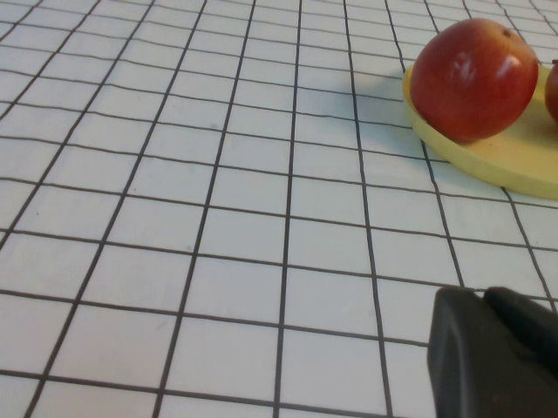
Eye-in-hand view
**Which of the spot at pixel x=269, y=256 and the spot at pixel x=239, y=39 is at the front, depth-wise?**
The spot at pixel x=269, y=256.

**How far into the scene is the spot at pixel x=182, y=397, counting from the camera? Give it in centimetres. A rough figure will do. Say it as you would aloud.**
Twenty-two centimetres.

**I need the actual distance from the spot at pixel x=82, y=150 to the spot at pixel x=239, y=39, not the on-screen one. Give it in centimetres. A rough figure will do. Say it as you would aloud.**
Twenty-one centimetres.

